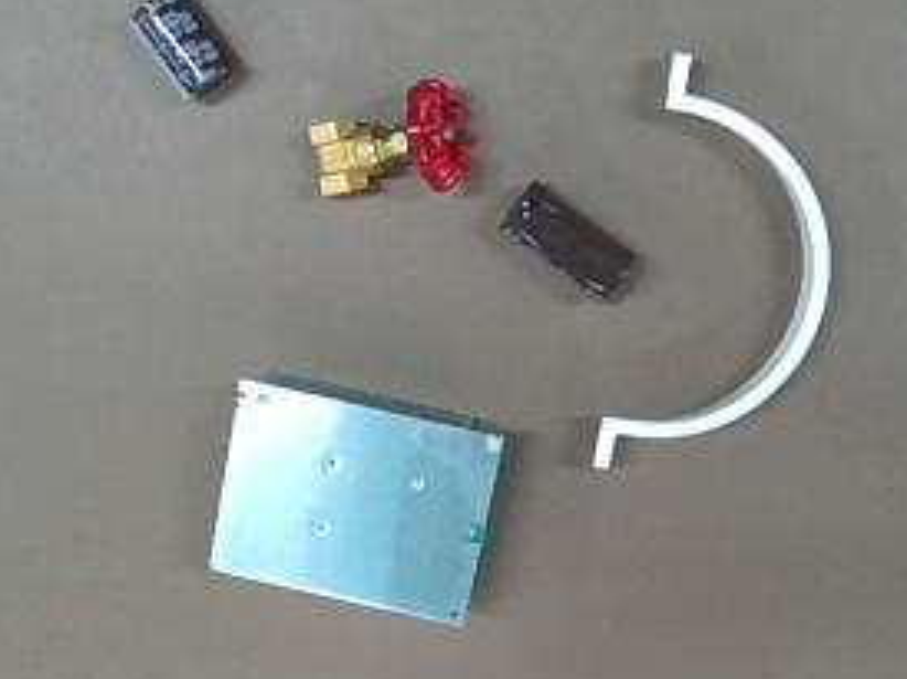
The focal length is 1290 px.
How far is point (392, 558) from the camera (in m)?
0.626
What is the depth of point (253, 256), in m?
0.643
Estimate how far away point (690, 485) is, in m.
0.642
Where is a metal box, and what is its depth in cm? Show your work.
Pixel: (355, 498)
Opposite edges: (227, 468), (489, 526)
Size in pixels = √((489 - 227)² + (526 - 468)²) = 268 px
True size ≈ 13.0 cm
Distance = focal length × true size / size in pixels = 1290 × 13.0 / 268 = 62.6 cm
